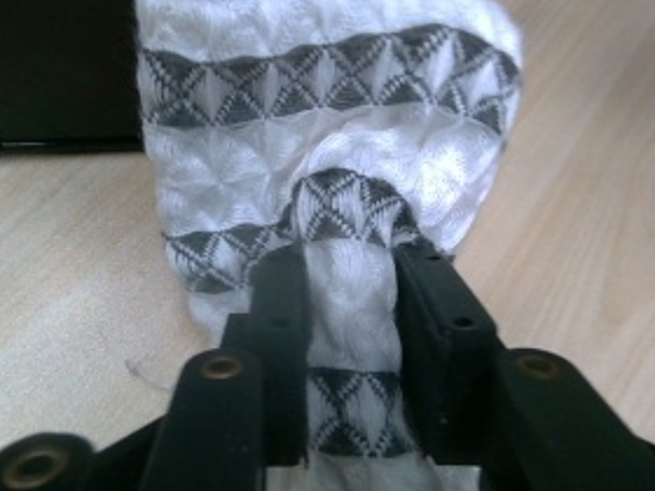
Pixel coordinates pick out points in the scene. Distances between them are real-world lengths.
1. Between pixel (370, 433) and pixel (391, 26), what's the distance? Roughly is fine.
about 0.07 metres
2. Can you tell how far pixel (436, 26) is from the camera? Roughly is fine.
about 0.08 metres
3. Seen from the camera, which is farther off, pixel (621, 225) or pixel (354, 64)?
pixel (621, 225)
